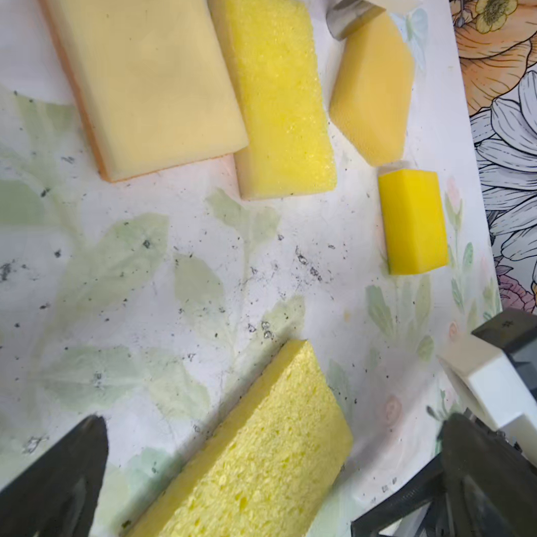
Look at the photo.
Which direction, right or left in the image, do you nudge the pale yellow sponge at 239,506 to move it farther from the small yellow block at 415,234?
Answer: left
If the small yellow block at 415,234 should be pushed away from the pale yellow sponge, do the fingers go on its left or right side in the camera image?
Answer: left
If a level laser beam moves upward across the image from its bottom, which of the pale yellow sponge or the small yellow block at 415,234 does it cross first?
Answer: the pale yellow sponge
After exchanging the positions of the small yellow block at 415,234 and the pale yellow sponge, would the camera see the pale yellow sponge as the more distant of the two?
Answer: yes
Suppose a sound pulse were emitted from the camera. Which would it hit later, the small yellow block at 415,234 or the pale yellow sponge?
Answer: the small yellow block
